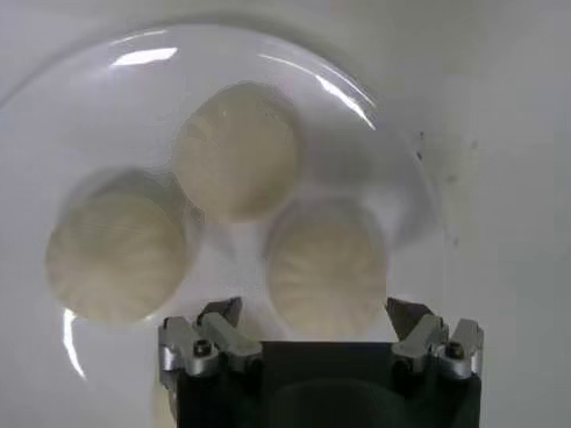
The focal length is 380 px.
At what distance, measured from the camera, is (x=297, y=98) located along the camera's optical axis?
0.830 feet

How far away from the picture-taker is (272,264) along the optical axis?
255 mm

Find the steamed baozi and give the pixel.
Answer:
(119, 258)

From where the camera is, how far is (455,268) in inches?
11.18

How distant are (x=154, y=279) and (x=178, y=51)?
144 millimetres

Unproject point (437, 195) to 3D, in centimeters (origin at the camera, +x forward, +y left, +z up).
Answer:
(28.1, -11.4, 1.4)

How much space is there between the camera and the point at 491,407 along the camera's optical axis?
288 millimetres

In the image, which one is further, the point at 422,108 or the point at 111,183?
the point at 422,108

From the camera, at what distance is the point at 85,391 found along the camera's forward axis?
0.246 metres

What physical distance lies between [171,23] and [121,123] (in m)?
0.076

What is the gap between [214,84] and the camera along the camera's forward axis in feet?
0.808

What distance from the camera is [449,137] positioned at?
282 mm

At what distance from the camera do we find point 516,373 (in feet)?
0.957

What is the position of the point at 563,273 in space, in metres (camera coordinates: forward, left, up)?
(0.297, -0.224, -0.048)

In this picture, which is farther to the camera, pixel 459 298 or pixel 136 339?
pixel 459 298

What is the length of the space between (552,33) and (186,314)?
351 millimetres

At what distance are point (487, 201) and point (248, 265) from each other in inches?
7.41

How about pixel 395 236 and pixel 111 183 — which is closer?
pixel 111 183
